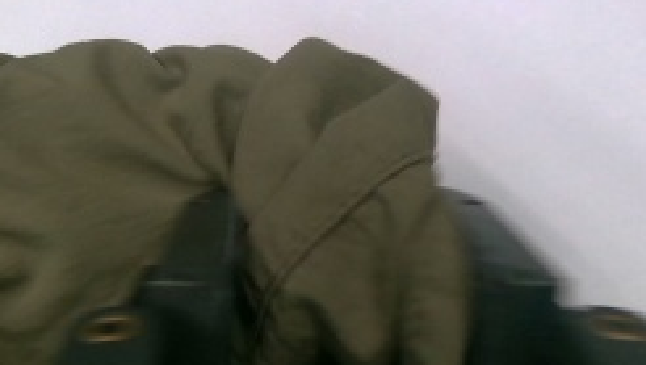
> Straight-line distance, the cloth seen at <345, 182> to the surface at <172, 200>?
3.9 cm.
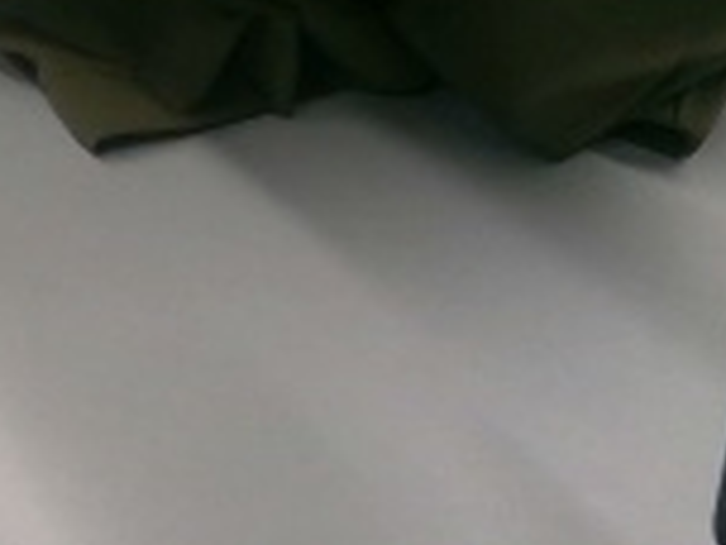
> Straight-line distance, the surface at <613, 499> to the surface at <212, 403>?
6.3 cm.
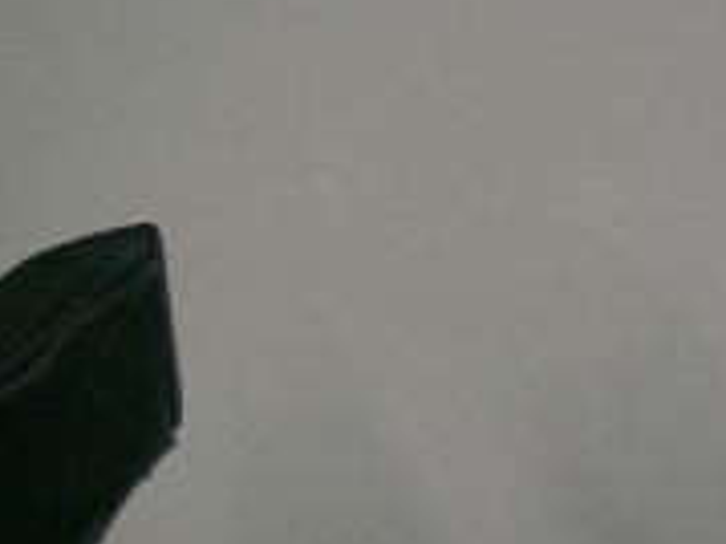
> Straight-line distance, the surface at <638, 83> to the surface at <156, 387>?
17.0 cm.
